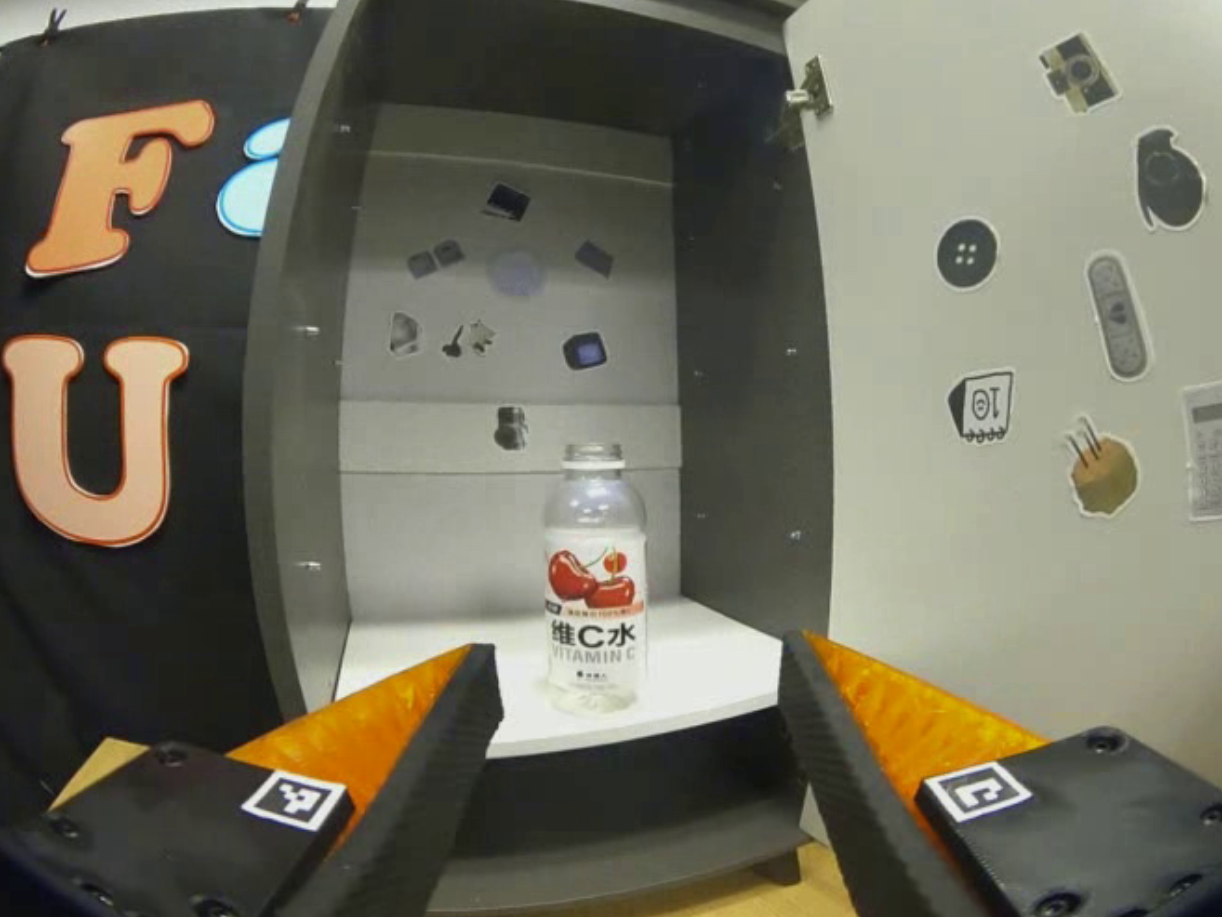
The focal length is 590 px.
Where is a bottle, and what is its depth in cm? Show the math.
Location: (597, 558)
Opposite edges: (545, 578), (646, 578)
Apparent size = 646 − 545 = 101 px
True size ≈ 6.1 cm
Distance = focal length × true size / apparent size = 590 × 6.1 / 101 = 35.6 cm
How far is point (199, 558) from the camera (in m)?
0.573
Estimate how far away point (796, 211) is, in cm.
46.2
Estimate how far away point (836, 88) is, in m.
0.390
